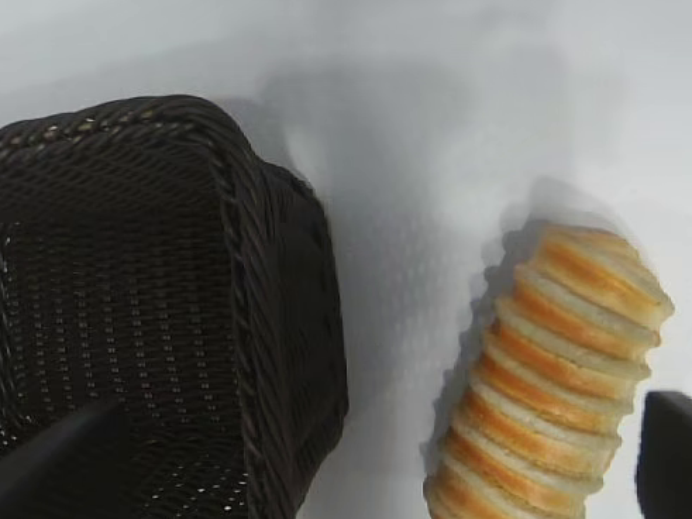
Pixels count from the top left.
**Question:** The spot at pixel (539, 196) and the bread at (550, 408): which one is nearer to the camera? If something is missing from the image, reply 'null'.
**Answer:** The bread at (550, 408).

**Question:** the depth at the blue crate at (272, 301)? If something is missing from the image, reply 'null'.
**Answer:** null

